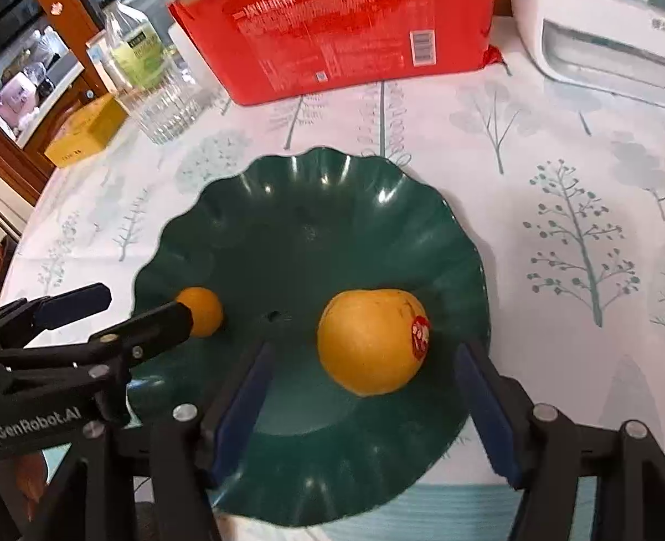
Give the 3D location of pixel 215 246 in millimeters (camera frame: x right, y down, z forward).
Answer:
(-88, -17, 244)

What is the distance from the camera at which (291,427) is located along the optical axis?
0.178m

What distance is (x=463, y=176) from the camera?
0.224 meters

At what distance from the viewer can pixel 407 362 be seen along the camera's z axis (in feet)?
0.467

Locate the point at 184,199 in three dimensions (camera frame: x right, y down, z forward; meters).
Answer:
(-0.141, -0.065, 0.294)

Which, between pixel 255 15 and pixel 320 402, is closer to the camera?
pixel 320 402

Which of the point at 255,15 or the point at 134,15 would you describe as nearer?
the point at 255,15

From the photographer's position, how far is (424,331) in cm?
14.8

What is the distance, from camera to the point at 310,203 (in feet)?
0.768

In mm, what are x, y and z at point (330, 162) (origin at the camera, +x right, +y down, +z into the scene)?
(-2, -75, 230)

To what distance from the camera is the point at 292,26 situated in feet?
0.762

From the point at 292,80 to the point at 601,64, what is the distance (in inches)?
12.31

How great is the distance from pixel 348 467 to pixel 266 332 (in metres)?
0.095

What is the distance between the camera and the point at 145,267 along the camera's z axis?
235mm

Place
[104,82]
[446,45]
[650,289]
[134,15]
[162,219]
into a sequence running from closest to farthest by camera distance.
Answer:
[650,289] → [446,45] → [162,219] → [134,15] → [104,82]

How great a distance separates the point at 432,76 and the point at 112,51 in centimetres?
46.0

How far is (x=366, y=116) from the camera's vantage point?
0.278 meters

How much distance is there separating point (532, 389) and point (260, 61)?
0.337m

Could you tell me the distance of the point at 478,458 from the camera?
148 millimetres

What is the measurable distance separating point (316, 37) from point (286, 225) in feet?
0.561

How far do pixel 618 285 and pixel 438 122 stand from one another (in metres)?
0.190

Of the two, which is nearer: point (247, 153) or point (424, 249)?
point (424, 249)

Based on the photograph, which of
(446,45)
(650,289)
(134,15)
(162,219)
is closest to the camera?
(650,289)
